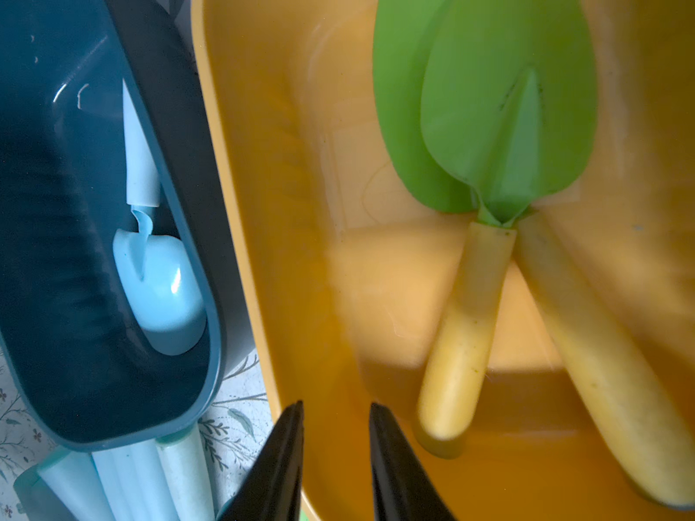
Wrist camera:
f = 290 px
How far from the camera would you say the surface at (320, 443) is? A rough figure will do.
approx. 13 centimeters
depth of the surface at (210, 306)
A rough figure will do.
approx. 12 centimeters
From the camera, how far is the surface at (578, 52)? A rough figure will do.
approx. 11 centimeters
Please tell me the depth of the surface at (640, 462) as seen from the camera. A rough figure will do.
approx. 10 centimeters
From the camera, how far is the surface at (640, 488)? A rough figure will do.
approx. 11 centimeters
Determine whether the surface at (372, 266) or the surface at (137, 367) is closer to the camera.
the surface at (372, 266)
